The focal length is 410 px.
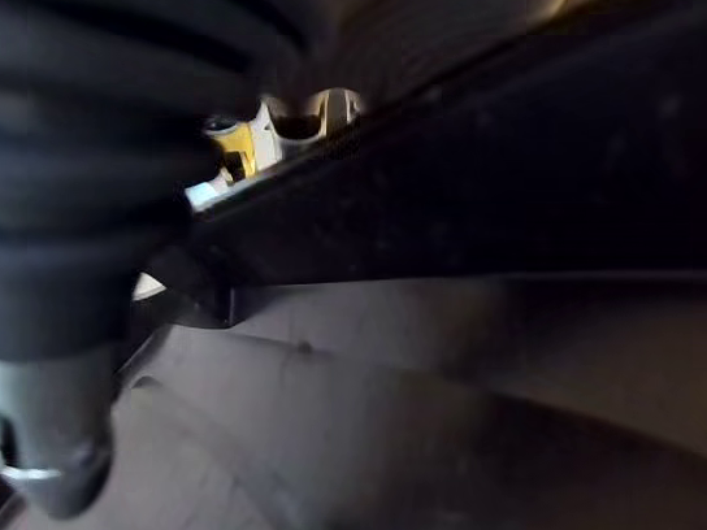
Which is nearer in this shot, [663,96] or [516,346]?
[663,96]

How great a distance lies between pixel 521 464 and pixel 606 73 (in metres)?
0.064

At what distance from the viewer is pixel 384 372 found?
10.2 cm

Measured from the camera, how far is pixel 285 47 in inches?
2.62

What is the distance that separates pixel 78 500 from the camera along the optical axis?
12.8cm

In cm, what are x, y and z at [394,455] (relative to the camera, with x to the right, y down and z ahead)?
(0.9, 4.4, 9.2)

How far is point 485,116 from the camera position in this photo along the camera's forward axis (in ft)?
0.231

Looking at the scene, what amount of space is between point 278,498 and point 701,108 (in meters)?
0.118

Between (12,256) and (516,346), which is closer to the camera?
(12,256)

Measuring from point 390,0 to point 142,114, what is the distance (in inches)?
1.84

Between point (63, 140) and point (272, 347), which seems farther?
point (272, 347)

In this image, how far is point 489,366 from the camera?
8.9 centimetres

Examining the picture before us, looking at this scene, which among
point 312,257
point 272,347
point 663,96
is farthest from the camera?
point 272,347

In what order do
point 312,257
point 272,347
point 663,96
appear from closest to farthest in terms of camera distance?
1. point 663,96
2. point 312,257
3. point 272,347

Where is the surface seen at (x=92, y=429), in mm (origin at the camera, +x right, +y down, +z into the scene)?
(-60, 38, 92)

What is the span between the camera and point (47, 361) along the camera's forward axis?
0.075 metres

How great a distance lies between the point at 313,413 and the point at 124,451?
0.077 metres

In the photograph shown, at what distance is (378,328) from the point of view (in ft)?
0.357

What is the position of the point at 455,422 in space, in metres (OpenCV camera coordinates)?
(0.021, 0.033, 0.086)

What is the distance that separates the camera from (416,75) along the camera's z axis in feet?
0.233

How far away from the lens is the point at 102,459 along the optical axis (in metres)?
0.100

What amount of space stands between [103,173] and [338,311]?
0.224 feet

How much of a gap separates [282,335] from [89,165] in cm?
8.0
